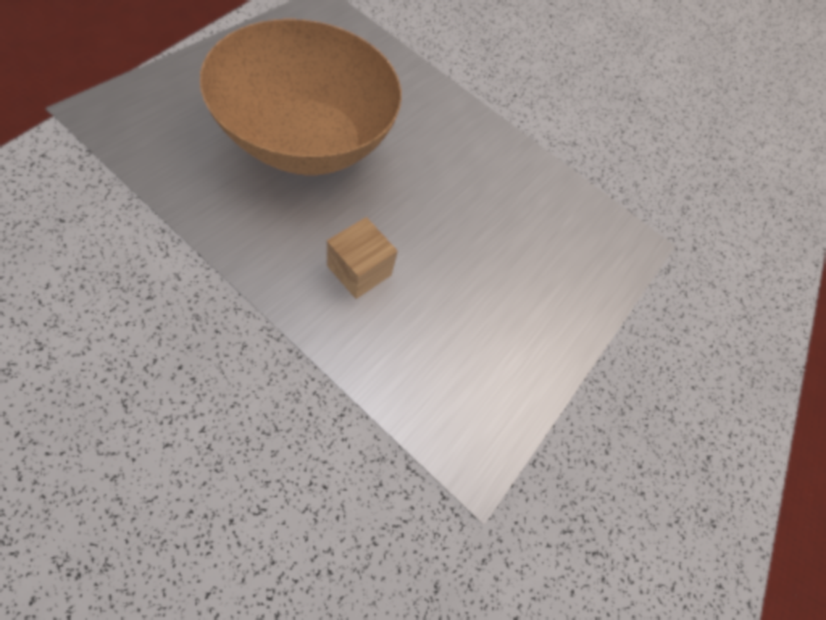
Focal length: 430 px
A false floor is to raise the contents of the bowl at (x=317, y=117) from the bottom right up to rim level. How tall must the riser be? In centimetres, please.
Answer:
4.8
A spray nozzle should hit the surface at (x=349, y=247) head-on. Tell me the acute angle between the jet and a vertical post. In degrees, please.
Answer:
1
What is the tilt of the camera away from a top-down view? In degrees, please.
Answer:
27
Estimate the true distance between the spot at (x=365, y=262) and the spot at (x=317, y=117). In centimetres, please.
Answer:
16.2
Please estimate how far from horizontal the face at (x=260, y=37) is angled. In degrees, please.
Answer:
73
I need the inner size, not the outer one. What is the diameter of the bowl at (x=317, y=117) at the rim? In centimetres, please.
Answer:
13.5
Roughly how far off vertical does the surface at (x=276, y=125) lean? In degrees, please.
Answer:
90
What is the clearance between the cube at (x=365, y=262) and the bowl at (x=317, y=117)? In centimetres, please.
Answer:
4.2
